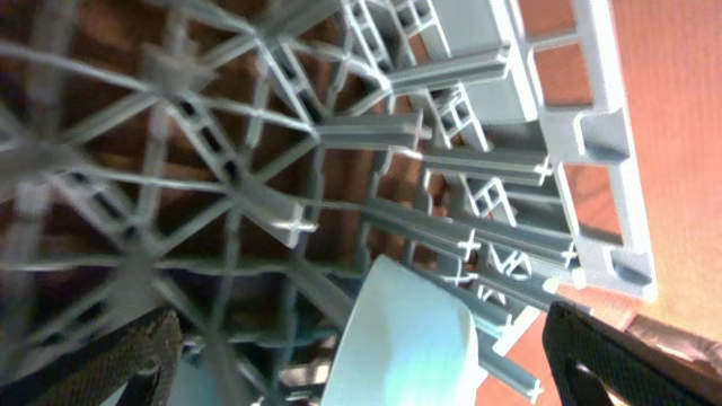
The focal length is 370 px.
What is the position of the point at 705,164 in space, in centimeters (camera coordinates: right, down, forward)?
(30.3, -3.3, 31.6)

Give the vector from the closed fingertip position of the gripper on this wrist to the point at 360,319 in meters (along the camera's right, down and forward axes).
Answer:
(0.001, 0.008, 0.036)

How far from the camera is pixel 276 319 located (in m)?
0.20

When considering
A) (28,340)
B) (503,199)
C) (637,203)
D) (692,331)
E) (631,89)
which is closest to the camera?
(28,340)

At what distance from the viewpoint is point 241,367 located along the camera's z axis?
7.62 inches

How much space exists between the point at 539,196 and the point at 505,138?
46 mm

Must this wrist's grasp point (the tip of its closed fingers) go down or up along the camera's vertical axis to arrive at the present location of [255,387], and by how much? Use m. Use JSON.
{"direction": "down", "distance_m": 0.066}

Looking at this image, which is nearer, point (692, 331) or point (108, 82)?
point (108, 82)

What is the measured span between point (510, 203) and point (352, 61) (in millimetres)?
175

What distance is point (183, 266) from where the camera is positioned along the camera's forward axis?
0.17m

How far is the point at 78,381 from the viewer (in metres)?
0.06

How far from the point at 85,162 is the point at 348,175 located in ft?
0.40

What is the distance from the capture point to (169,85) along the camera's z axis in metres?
0.15

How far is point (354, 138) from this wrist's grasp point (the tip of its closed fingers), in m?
0.09

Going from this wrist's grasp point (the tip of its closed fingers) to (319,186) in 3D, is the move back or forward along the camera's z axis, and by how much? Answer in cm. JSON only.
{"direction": "forward", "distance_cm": 10.0}

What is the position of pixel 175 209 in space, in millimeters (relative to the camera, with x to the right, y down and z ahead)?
(-83, 4, 165)

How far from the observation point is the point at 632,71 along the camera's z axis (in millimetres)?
315

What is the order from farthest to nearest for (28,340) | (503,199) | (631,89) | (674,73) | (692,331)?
1. (692,331)
2. (631,89)
3. (674,73)
4. (503,199)
5. (28,340)

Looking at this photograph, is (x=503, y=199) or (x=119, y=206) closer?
(x=119, y=206)

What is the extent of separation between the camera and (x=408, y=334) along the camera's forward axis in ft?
0.44

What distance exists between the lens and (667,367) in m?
0.06

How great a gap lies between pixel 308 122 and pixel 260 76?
1.24 inches

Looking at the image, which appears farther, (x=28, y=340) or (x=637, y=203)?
(x=637, y=203)

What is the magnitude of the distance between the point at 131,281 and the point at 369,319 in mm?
104

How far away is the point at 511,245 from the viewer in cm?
22.1

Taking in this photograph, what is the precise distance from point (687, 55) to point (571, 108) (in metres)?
0.17

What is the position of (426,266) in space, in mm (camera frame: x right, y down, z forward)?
(49, 46, 260)
